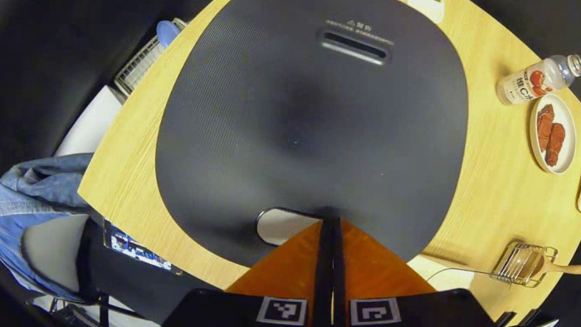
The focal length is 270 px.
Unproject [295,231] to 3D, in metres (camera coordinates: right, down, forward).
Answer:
(0.002, 0.047, 0.156)

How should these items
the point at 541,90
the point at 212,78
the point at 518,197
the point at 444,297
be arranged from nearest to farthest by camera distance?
the point at 444,297, the point at 212,78, the point at 541,90, the point at 518,197

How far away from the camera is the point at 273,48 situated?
6.07 inches

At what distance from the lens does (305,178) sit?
0.517ft

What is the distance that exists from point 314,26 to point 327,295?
174 millimetres

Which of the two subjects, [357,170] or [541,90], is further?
[541,90]

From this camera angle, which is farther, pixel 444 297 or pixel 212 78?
pixel 212 78

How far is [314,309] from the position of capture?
7.6 cm

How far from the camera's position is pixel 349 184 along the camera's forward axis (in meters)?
0.160

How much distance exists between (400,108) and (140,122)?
33.3cm

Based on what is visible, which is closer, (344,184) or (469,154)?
(344,184)

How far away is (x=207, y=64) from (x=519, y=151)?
1.815ft

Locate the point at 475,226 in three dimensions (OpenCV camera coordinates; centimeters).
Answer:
(31.3, 14.3, 37.4)

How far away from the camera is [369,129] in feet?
0.526

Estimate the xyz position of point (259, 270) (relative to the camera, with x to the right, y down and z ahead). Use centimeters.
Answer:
(-1.4, 5.1, 10.4)

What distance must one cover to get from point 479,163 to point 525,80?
7.54 inches

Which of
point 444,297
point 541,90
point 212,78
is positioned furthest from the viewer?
point 541,90

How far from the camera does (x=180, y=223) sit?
152 millimetres

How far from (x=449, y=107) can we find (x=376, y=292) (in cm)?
15.5

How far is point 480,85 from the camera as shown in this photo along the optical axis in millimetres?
381

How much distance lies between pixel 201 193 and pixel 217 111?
0.056m

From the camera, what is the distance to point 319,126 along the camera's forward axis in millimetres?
158

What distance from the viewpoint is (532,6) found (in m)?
0.269
